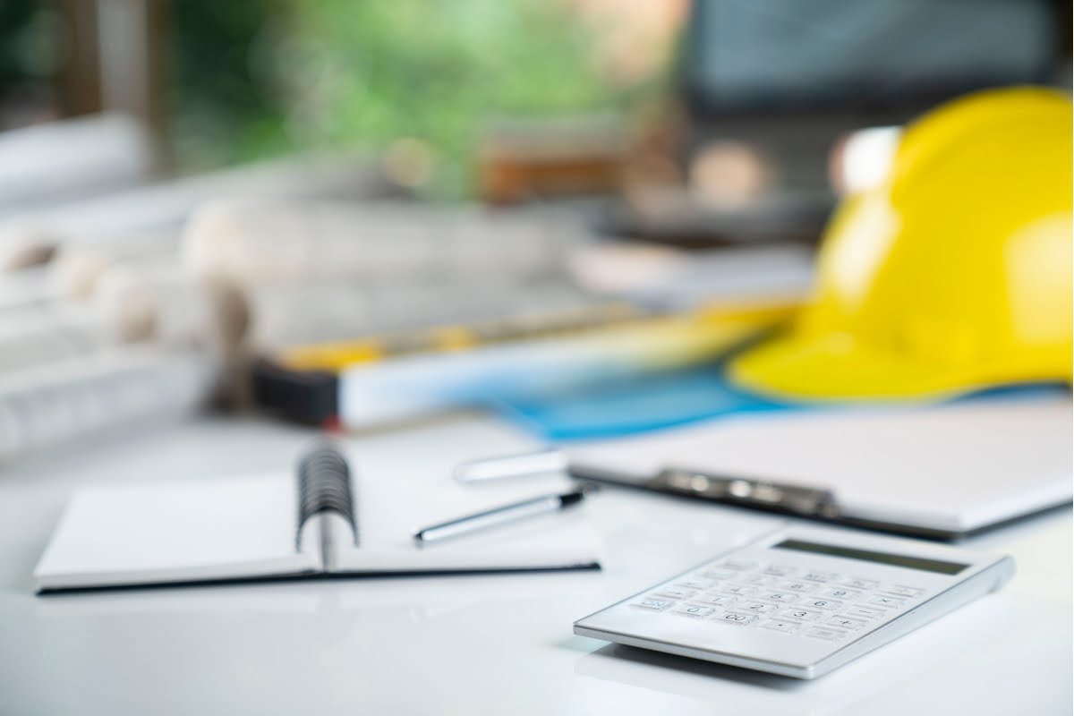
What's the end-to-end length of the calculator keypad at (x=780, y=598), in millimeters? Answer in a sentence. The object referred to as the calculator keypad at (x=780, y=598) is roughly 130 mm long.
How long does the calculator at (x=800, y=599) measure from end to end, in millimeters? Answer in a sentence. The actual length of the calculator at (x=800, y=599) is close to 197 mm.
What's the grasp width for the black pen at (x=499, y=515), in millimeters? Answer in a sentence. From the image, the width of the black pen at (x=499, y=515) is estimated at 9 mm.
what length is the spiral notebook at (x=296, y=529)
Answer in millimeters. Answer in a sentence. End to end, the spiral notebook at (x=296, y=529) spans about 266 mm.
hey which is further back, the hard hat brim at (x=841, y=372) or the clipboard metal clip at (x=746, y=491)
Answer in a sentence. For the hard hat brim at (x=841, y=372) versus the clipboard metal clip at (x=746, y=491), the deeper object is the hard hat brim.
